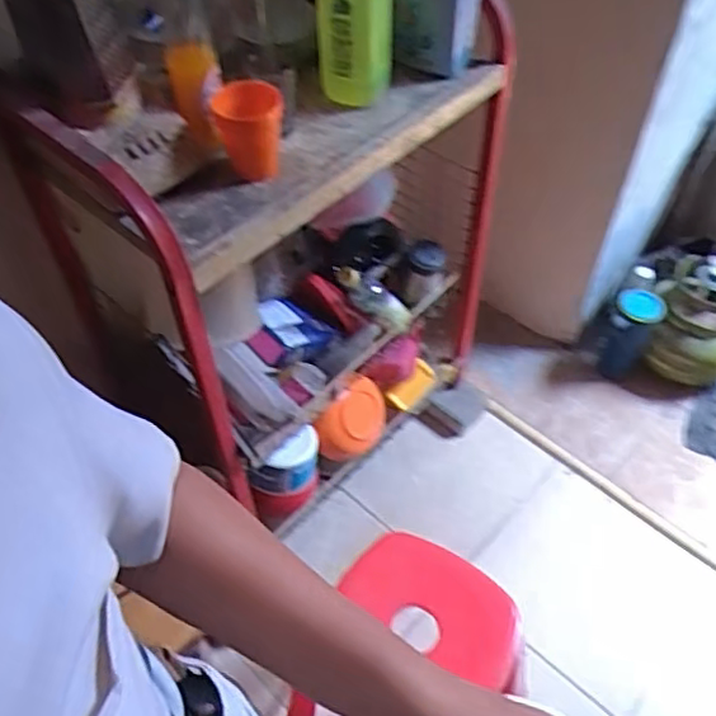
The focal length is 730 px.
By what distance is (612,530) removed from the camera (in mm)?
1619

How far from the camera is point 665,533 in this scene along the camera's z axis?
1.591 metres

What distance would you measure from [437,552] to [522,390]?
3.059ft

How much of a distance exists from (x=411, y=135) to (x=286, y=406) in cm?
48.8

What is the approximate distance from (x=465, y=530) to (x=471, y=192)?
2.539 feet

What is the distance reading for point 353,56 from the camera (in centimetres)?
106.7

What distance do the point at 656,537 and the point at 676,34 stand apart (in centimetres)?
102.1

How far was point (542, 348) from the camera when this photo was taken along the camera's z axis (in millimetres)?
1963

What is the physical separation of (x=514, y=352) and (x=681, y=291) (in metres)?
0.440

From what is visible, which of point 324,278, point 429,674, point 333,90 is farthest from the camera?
point 324,278

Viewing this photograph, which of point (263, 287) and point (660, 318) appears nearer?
point (263, 287)

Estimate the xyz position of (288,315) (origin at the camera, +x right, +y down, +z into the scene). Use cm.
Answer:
(-12.9, -7.9, 136.4)

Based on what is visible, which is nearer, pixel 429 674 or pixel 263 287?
pixel 429 674

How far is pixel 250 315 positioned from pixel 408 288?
0.355 meters

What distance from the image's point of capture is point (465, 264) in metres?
1.543

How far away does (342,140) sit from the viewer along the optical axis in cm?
109.4

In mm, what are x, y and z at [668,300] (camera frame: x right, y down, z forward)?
(751, -140, 1768)

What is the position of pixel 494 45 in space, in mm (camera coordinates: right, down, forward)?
(228, -524, 1224)

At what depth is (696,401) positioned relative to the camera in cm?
180.3

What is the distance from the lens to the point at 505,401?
1.832 m

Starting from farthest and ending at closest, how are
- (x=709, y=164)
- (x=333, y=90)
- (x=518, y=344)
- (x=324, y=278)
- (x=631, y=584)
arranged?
(x=518, y=344) > (x=709, y=164) > (x=631, y=584) > (x=324, y=278) > (x=333, y=90)

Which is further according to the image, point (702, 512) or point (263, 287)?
point (702, 512)

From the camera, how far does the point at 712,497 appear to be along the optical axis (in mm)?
1647
